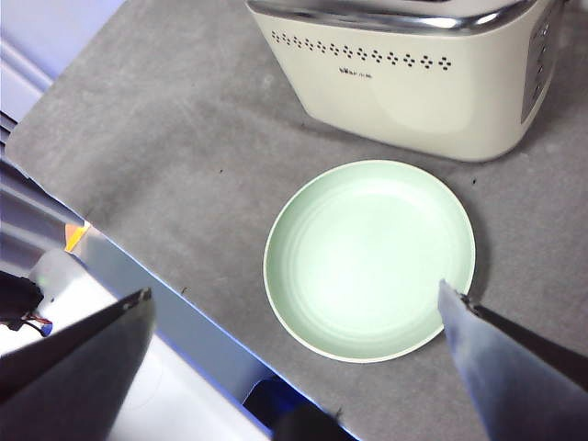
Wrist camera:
Would the toaster appear on the left or right if this photo were shown mirrored? left
Suppose a hand presses on the camera-view left side of the toaster and shoves it sideways; will the toaster go away from the gripper or toward the gripper? away from the gripper
